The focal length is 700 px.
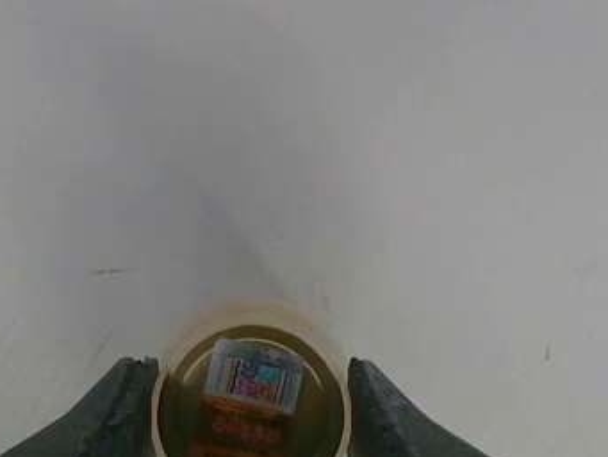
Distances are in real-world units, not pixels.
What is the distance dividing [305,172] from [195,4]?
0.068 m

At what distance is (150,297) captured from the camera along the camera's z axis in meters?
0.229

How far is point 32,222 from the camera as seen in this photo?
0.227m

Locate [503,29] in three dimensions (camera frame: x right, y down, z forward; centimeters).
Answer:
(6.9, -6.9, 25.4)

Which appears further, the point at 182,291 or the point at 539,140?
the point at 539,140

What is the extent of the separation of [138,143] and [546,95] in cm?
14.2

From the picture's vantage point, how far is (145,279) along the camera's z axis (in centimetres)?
22.9

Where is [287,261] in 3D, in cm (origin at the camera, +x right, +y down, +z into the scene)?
(-0.6, 1.1, 23.6)

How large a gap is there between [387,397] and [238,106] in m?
0.146

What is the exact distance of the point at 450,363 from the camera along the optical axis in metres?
0.238

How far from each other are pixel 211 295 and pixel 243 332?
95mm

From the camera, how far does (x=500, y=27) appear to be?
0.834ft

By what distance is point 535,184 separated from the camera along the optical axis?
0.249 meters

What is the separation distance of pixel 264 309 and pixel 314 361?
0.096m

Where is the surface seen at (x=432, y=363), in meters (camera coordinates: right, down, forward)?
(0.043, 0.046, 0.237)

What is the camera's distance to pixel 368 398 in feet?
0.402

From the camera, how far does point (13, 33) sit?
0.234 m

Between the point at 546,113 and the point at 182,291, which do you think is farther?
the point at 546,113

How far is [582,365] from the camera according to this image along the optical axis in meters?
0.244

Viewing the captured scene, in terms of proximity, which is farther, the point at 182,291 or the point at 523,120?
the point at 523,120

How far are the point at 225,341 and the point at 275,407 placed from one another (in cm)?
1.6
